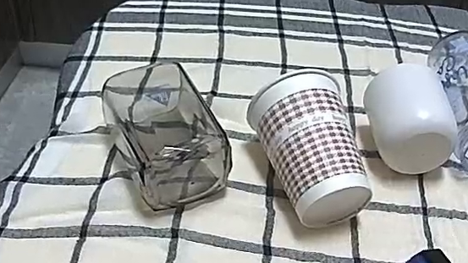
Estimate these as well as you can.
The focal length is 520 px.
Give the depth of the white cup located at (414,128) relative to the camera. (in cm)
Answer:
The white cup located at (414,128) appears at a camera distance of 34.7 cm.
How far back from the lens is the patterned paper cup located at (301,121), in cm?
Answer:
The camera is separated from the patterned paper cup located at (301,121) by 33.9 cm.
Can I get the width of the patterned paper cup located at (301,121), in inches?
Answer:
Side to side, the width of the patterned paper cup located at (301,121) is about 2.3 in.
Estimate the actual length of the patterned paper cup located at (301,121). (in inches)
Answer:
The length of the patterned paper cup located at (301,121) is about 4.2 in.
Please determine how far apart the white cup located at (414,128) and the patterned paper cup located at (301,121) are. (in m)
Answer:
A string stretched from the white cup located at (414,128) to the patterned paper cup located at (301,121) would measure 0.086 m.
